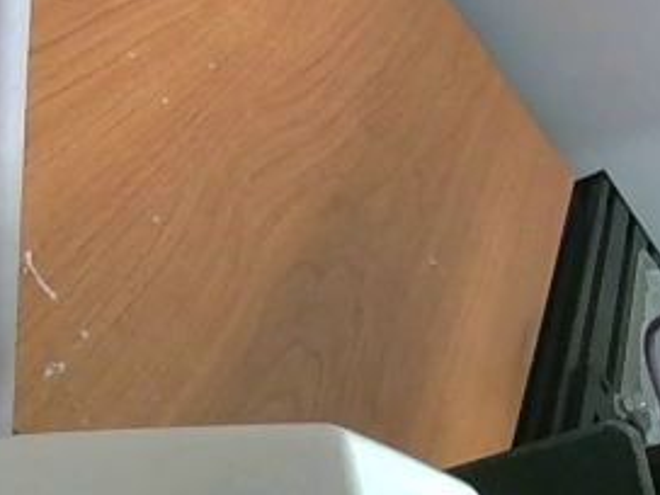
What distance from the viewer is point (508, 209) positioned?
61.4 centimetres

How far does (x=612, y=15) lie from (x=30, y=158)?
0.479 m

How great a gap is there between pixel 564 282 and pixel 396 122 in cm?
17.9

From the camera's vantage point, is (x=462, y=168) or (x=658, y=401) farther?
(x=658, y=401)

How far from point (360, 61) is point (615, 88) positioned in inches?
10.08

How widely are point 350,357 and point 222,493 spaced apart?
0.335m

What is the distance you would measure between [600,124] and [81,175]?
484 millimetres

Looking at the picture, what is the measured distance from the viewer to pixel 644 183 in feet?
2.445

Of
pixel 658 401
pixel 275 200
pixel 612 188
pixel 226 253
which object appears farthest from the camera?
pixel 612 188

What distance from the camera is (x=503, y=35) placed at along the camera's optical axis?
2.325 feet

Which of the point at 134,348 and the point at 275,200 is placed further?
the point at 275,200

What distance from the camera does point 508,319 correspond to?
55.8cm

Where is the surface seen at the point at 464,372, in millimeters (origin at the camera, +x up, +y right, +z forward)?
(-65, 70, 499)

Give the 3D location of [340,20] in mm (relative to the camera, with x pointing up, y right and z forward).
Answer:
(128, 6, 542)

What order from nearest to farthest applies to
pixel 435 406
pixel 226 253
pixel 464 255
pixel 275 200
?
pixel 226 253
pixel 275 200
pixel 435 406
pixel 464 255

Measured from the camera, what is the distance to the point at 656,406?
2.197 ft

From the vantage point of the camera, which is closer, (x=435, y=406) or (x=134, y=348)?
(x=134, y=348)

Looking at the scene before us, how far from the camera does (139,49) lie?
0.399m

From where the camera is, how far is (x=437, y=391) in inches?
18.69

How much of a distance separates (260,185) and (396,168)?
4.69 inches

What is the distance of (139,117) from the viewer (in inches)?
15.15

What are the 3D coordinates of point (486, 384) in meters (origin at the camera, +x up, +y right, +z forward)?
(-0.073, 0.083, 0.512)

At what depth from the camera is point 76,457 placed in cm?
11.1
